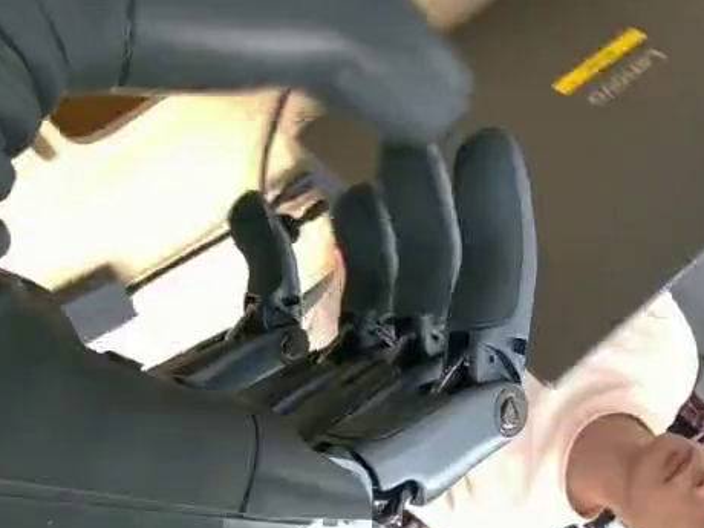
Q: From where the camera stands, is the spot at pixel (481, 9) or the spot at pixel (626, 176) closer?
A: The spot at pixel (626, 176) is closer to the camera.
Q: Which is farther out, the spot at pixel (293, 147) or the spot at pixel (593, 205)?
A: The spot at pixel (293, 147) is more distant.
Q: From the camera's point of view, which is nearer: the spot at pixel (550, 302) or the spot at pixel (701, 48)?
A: That's the spot at pixel (550, 302).
